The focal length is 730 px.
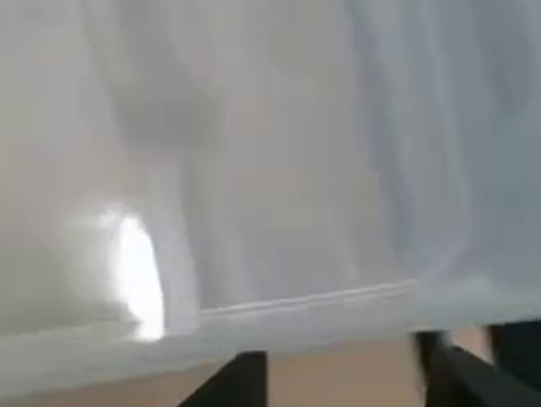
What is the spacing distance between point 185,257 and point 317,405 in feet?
0.166

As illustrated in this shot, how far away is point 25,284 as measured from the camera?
6.73 inches

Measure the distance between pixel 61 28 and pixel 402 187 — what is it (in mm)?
104

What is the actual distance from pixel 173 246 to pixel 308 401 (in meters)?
0.052

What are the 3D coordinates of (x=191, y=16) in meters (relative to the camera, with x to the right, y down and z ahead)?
(-0.021, -0.050, 0.203)

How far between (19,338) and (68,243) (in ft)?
0.082

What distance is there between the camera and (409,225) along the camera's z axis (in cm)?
21.5

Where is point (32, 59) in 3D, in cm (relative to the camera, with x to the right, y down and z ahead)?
(-5.9, -3.6, 18.6)

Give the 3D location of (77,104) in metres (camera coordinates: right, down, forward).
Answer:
(-0.048, -0.024, 0.186)

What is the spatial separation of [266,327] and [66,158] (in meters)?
0.065

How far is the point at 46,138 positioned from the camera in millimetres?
181

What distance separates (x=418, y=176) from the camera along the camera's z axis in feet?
0.733

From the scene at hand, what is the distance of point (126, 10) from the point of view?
0.649ft

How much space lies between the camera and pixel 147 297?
179mm

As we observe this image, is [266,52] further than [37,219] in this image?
Yes

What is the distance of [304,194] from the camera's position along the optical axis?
20.0cm

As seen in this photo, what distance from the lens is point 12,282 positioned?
170 millimetres

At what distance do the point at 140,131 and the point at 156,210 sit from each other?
0.069 ft

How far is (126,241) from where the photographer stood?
0.181 meters
